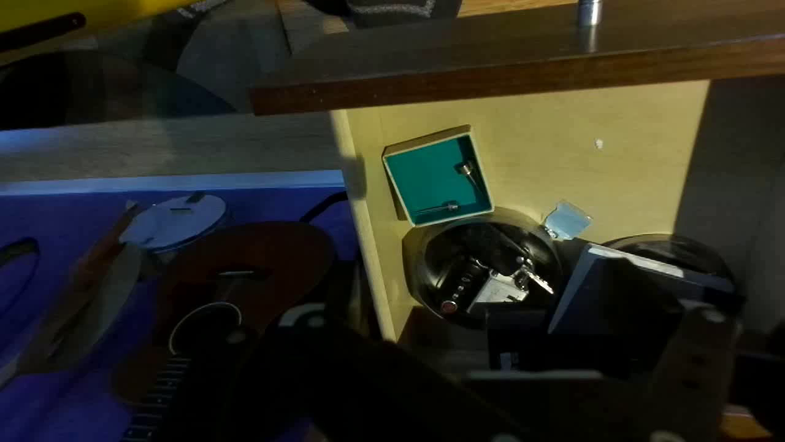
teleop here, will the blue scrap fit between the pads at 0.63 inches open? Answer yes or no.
no
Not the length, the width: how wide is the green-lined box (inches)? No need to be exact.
3 inches
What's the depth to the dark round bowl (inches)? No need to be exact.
17 inches
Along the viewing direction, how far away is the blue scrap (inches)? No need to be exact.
15 inches
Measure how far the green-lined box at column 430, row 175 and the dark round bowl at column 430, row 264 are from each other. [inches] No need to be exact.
4 inches
